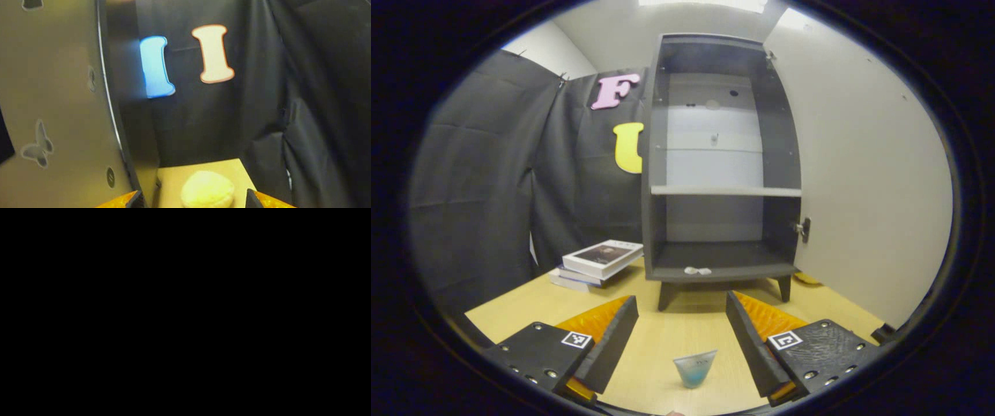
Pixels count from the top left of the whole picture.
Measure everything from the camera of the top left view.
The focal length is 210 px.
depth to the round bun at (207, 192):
51.4 centimeters.
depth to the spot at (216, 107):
96.4 centimeters.
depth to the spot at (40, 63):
18.5 centimeters.
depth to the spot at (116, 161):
36.3 centimeters.
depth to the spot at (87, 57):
30.9 centimeters.
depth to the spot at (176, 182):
73.1 centimeters.
